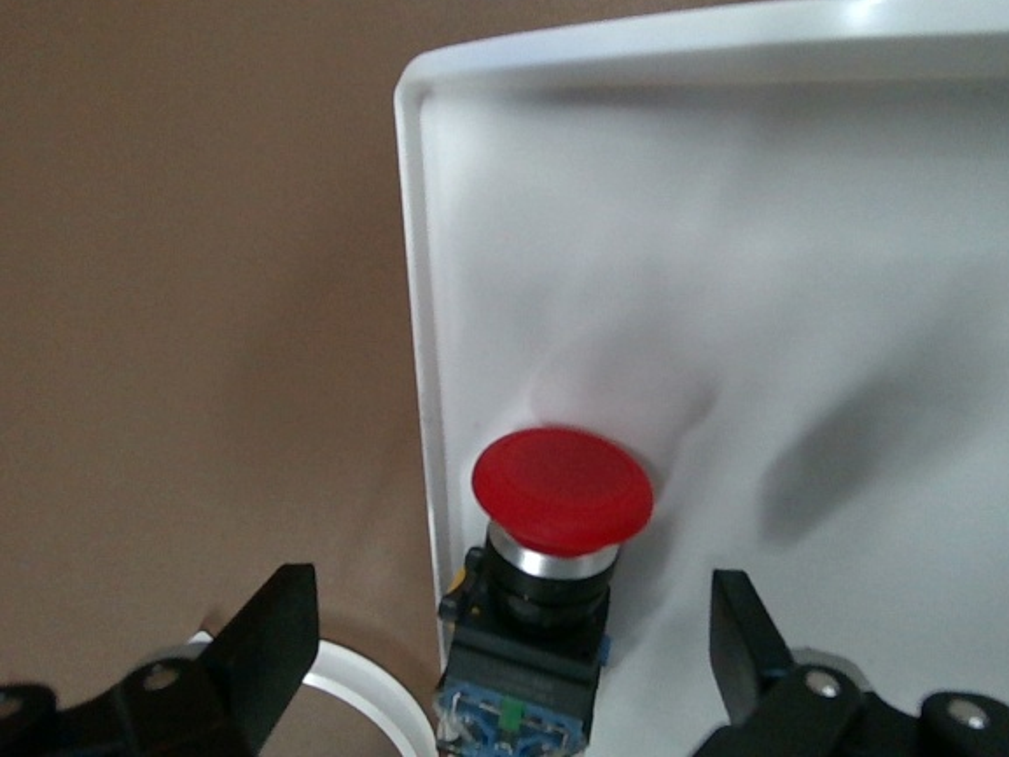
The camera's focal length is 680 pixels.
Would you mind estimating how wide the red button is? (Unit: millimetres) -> 38
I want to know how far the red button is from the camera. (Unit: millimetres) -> 151
